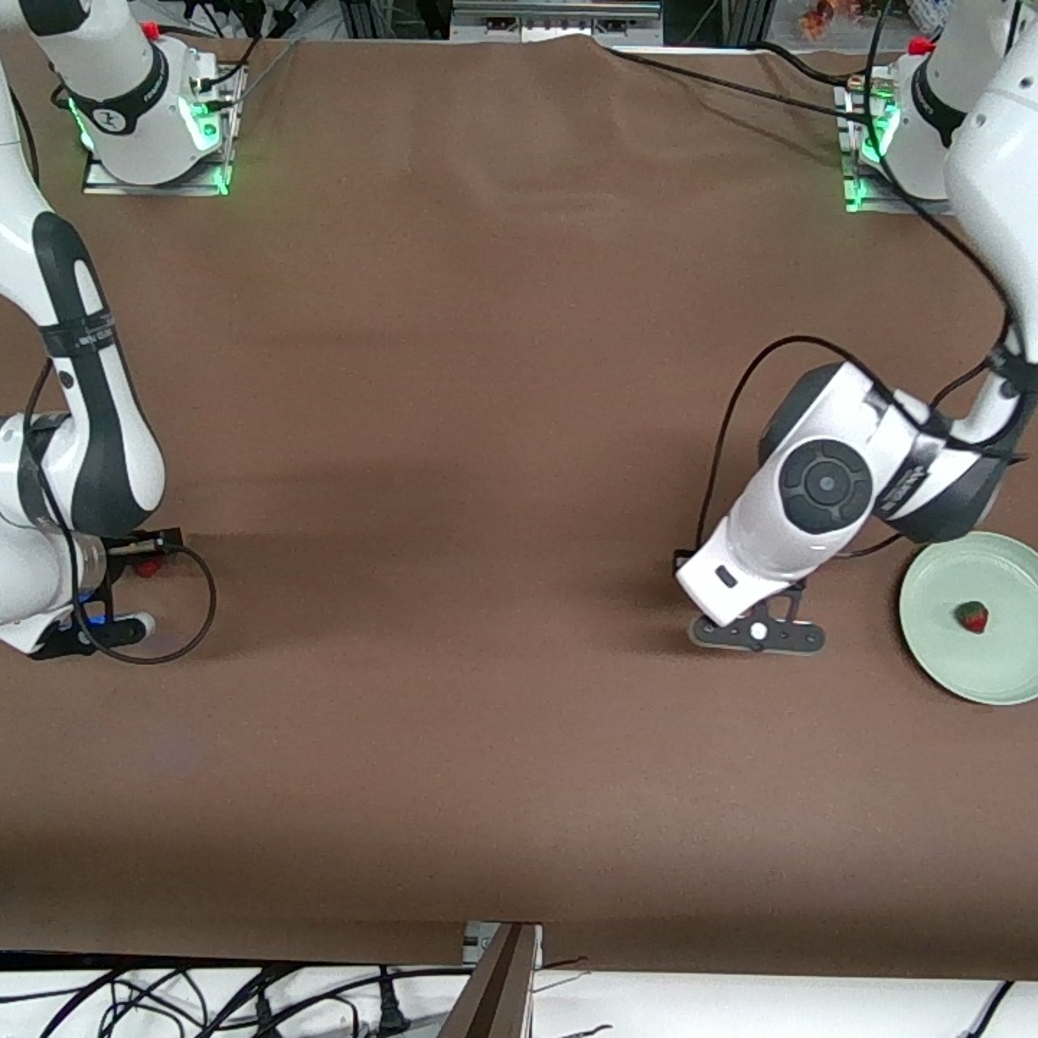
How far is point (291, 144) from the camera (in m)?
1.28
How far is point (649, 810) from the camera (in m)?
1.00
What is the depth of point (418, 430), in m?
1.15
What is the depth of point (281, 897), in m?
0.98
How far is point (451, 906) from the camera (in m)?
0.97
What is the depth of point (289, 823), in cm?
100.0
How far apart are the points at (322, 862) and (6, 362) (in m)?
0.73
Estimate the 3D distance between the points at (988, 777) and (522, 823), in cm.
50.5
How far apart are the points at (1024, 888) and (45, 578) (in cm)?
99.7
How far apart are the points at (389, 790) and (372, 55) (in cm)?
99.7
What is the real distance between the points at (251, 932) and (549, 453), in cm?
61.5
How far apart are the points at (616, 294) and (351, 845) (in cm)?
73.1
